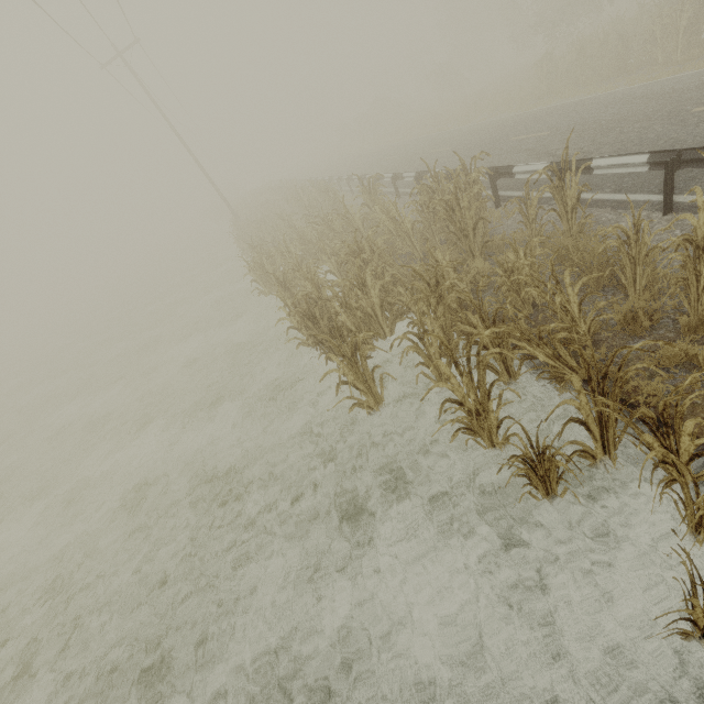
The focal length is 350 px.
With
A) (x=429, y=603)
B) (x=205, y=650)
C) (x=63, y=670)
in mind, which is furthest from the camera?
(x=63, y=670)

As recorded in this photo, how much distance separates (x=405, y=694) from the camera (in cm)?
315

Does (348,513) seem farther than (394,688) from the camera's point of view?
Yes

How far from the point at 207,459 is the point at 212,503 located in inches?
51.2

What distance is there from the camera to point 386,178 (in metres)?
15.1

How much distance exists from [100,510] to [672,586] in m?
9.50

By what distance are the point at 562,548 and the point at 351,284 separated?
493 cm

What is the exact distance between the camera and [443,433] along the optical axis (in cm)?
510

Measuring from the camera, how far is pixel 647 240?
13.4ft

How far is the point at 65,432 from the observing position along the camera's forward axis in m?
12.3

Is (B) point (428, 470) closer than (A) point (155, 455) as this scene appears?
Yes

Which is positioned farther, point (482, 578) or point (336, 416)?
point (336, 416)

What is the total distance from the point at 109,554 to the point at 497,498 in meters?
6.84

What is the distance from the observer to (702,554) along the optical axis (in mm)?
2963

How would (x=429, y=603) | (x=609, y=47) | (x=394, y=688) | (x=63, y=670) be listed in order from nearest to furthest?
(x=394, y=688) → (x=429, y=603) → (x=63, y=670) → (x=609, y=47)

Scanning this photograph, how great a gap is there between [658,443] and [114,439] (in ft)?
39.1

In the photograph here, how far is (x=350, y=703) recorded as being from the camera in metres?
3.28

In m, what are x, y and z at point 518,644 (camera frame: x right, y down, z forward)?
(1.45, 2.54, 3.07)

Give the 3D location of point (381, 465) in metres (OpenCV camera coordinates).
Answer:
(0.43, 1.68, 5.18)

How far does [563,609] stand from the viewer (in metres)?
3.10

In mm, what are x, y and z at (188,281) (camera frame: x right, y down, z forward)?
(-11290, -4904, 24328)

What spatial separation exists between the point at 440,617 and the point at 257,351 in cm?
815
